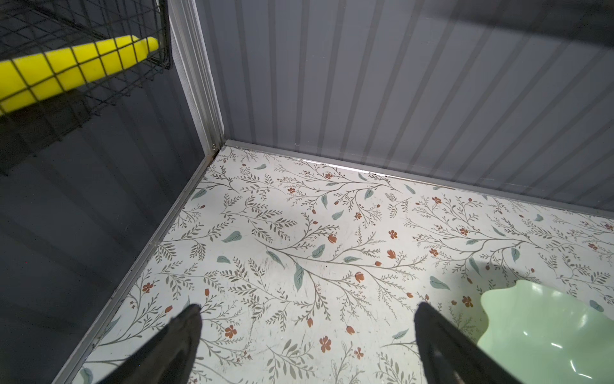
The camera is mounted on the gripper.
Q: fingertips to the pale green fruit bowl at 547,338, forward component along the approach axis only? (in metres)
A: 0.12 metres.
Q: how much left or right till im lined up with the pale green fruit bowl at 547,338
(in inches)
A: Right 13 inches.
